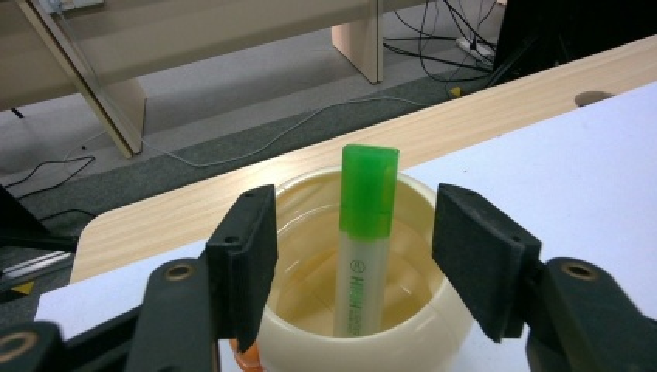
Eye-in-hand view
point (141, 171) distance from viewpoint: 1.45 m
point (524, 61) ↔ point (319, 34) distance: 1.34 m
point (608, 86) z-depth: 0.38 m
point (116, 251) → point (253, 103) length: 1.52 m
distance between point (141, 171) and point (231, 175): 1.31 m
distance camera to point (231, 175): 0.35 m
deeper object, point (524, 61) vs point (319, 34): point (319, 34)
